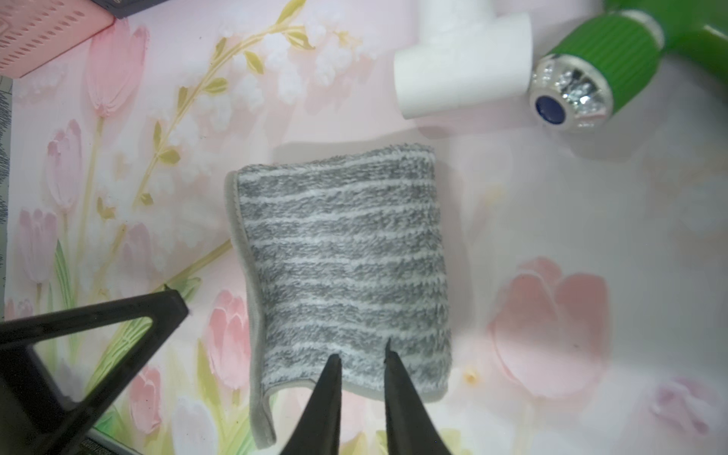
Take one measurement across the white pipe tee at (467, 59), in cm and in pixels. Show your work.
Actual size ≈ 6.2 cm
Endpoints: (394, 59), (532, 59)
Apparent size = 532 - 394 = 138 px
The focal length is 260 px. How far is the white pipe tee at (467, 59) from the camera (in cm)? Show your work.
Distance from the camera = focal length · actual size / apparent size = 260 · 6.2 / 138 = 11.7 cm
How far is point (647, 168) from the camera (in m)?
0.121
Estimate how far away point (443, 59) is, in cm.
12.2
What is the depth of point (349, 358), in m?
0.140
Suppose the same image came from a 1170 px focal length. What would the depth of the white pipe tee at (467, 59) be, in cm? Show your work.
Distance from the camera = focal length · actual size / apparent size = 1170 · 6.2 / 138 = 52.6 cm
